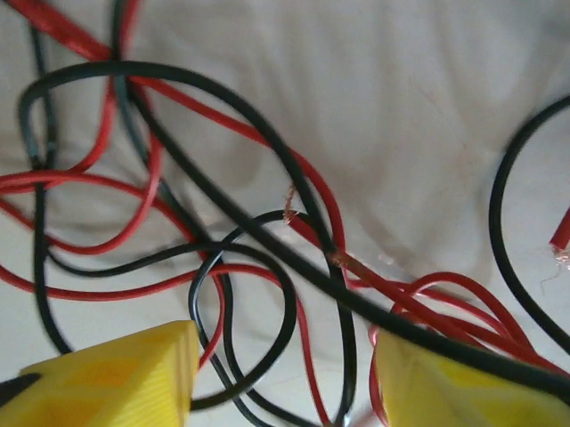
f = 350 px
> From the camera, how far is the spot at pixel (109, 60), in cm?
9.7 centimetres
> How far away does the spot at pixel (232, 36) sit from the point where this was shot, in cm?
9.4 centimetres
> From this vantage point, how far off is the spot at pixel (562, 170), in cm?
10.0 centimetres
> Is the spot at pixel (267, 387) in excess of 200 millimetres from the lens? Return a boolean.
false
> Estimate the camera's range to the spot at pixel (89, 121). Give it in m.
0.108 metres
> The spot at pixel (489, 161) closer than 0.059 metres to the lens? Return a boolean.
false
